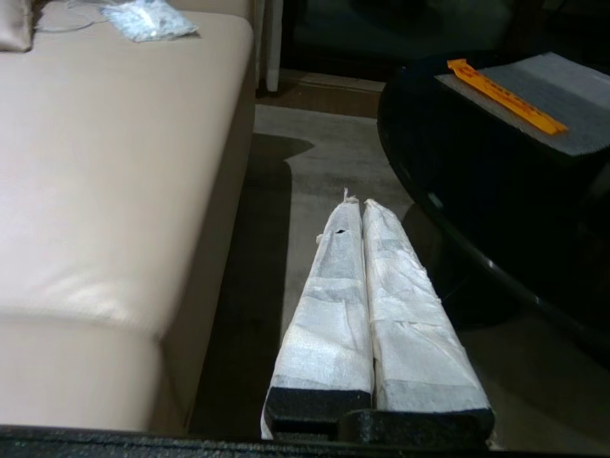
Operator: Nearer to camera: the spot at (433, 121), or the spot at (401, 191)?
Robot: the spot at (433, 121)
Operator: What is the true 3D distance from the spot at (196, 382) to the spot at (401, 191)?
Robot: approx. 91.4cm
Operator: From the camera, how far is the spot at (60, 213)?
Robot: approx. 43.7cm
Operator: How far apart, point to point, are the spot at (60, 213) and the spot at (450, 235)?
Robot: approx. 43.1cm
